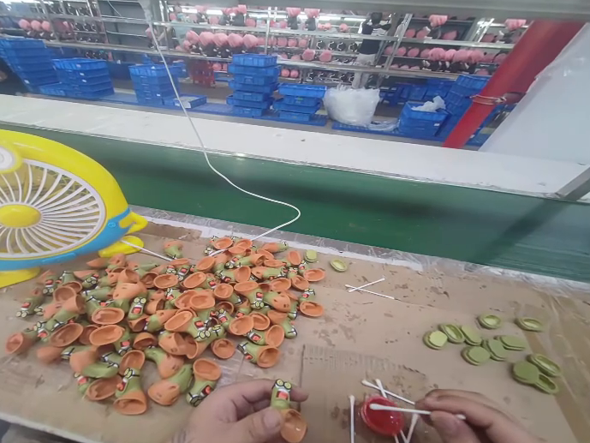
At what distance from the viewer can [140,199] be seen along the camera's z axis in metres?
0.583

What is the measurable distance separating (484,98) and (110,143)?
1840 millimetres

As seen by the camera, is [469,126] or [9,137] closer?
[9,137]

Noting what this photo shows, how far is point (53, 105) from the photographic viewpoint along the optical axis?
1.078 m

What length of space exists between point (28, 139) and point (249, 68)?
334.5 cm

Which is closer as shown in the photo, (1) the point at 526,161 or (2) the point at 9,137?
(2) the point at 9,137

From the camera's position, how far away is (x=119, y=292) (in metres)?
0.308

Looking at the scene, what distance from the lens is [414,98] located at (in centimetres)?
513.9

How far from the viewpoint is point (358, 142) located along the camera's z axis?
1060 mm

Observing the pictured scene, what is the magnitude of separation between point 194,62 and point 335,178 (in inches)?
222.24

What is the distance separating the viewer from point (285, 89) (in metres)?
3.197

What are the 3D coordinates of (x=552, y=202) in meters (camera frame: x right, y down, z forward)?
(0.743, -0.072, 0.905)

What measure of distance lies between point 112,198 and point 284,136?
2.761 feet

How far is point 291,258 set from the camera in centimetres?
46.8

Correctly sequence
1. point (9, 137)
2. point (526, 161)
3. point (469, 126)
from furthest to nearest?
point (469, 126)
point (526, 161)
point (9, 137)

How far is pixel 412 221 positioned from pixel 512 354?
0.377m

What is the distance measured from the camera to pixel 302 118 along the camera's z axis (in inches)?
133.32

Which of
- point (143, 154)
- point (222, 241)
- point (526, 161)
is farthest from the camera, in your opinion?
point (526, 161)

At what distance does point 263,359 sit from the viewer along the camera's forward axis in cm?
32.2

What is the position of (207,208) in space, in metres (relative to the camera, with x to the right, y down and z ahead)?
(-0.200, -0.040, 0.586)

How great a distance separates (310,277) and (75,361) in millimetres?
334

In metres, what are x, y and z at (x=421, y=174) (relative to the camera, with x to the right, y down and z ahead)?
(0.384, -0.193, 0.900)

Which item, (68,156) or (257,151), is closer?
(68,156)
